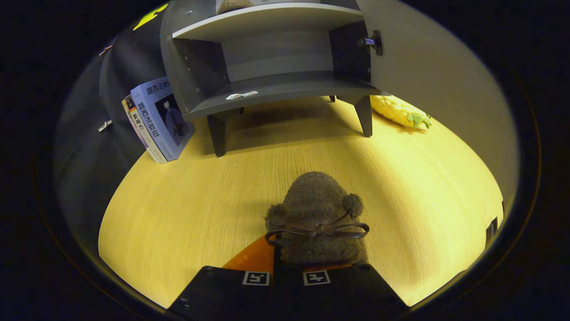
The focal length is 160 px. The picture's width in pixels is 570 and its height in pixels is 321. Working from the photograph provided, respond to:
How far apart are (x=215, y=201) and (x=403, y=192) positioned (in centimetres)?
31.4

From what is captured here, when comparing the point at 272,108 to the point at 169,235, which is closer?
the point at 169,235

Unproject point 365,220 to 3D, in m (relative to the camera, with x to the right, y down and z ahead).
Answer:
(0.109, 0.092, 0.181)

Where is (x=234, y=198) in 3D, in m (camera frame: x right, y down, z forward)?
(-0.084, 0.072, 0.252)

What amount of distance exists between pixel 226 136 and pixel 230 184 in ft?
0.64

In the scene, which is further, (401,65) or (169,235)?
(169,235)

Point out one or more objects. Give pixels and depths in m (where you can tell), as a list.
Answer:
- bench (177, 211): 0.244 m
- handle (376, 42)
- fuzzy brown slipper (316, 211)
- thin dark bow (317, 231)
- shoe cabinet (270, 55): 0.378 m
- small pale tag (237, 95): 0.246 m

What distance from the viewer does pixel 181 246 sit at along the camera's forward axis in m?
0.19

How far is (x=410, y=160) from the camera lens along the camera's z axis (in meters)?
0.24

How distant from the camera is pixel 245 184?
27.0cm

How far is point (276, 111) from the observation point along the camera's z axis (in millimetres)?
468

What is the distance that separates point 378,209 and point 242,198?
0.693 feet

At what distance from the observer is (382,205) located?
191mm

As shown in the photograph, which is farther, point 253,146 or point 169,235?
point 253,146

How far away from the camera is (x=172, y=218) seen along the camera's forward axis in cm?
23.3

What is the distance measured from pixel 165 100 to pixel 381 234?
0.56 metres

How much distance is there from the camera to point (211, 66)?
31.3cm

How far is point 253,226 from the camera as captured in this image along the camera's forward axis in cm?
20.7
